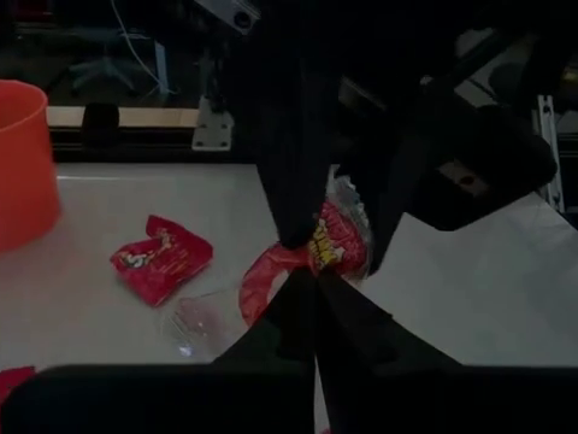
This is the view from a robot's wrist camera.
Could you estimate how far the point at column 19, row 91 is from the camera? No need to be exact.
It's 0.37 meters away.
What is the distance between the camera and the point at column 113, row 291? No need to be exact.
Somewhere near 0.33 meters.
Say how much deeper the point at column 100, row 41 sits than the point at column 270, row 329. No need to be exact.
2.78 meters behind.
